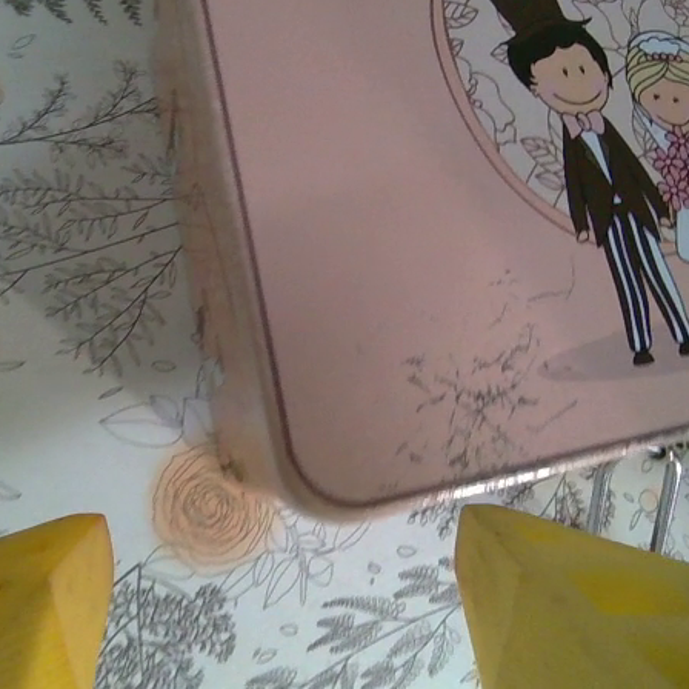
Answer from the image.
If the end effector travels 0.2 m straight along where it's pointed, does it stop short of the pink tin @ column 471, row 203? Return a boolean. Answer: False
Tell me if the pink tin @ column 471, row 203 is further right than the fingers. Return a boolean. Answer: True
